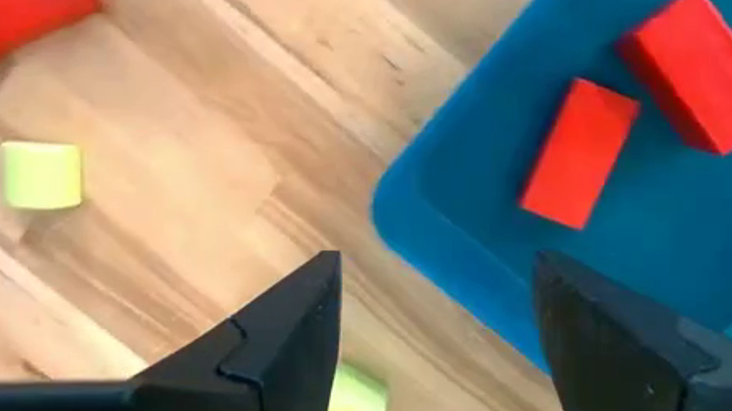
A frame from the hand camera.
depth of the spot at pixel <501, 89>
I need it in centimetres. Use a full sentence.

In camera coordinates, the spot at pixel <501, 89> has a depth of 23.7 cm.

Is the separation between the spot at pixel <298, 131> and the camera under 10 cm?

No.

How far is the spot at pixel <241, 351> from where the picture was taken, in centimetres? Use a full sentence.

The z-distance from the camera to the spot at pixel <241, 351> is 6.7 cm.

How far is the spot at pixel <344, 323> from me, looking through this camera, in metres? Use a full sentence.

From where the picture was taken, the spot at pixel <344, 323> is about 0.274 m away.

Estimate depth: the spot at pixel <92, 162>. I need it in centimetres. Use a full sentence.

The depth of the spot at pixel <92, 162> is 27.3 cm.

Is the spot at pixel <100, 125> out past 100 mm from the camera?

Yes.

